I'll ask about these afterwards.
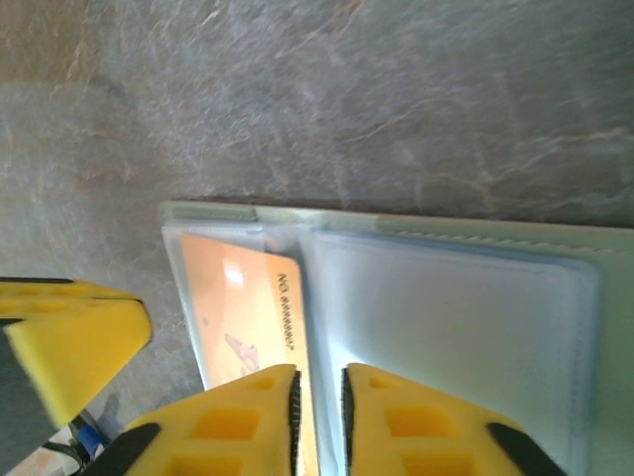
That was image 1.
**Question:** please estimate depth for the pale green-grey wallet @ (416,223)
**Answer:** 8.8 centimeters.

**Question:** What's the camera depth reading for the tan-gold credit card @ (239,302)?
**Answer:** 13.6 centimeters.

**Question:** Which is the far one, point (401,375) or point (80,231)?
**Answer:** Point (80,231).

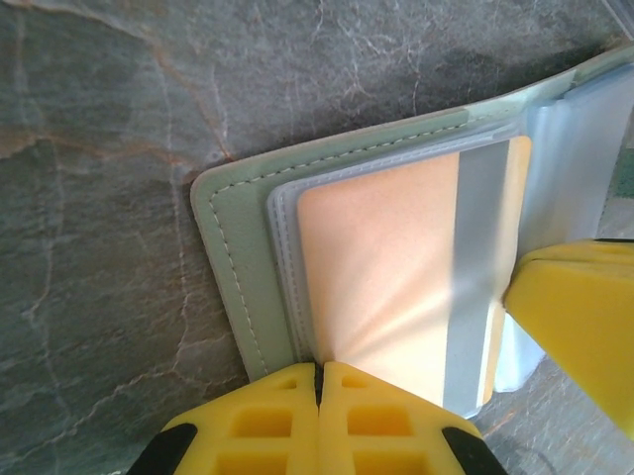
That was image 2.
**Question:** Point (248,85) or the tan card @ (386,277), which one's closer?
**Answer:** Point (248,85).

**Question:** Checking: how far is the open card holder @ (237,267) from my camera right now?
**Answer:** 7.5 centimeters.

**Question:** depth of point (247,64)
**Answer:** 6.6 centimeters.

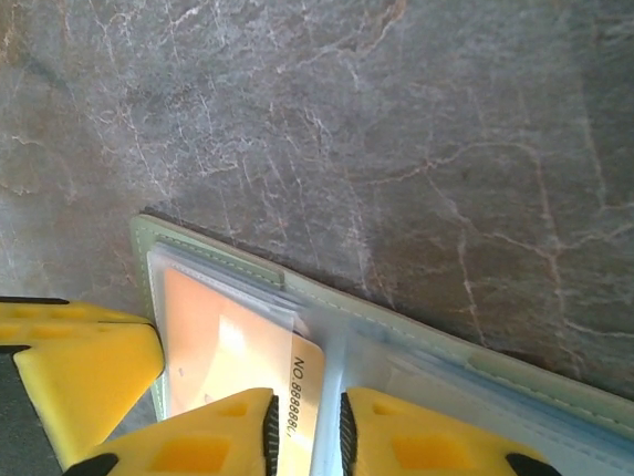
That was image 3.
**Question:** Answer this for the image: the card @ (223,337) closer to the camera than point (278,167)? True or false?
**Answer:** False.

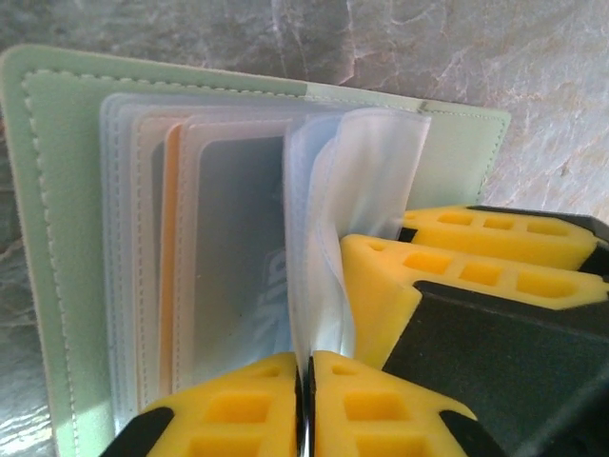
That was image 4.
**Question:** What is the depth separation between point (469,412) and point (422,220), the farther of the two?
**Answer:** 5.6 centimeters.

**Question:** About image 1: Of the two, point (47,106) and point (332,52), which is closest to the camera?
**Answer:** Point (332,52).

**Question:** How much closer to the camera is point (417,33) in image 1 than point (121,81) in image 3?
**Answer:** 4.1 centimeters.

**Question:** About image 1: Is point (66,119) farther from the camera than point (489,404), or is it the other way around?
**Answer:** Point (66,119).

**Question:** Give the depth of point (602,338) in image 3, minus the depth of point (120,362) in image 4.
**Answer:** -2.1 centimeters.

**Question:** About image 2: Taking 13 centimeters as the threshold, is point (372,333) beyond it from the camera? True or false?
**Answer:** False.

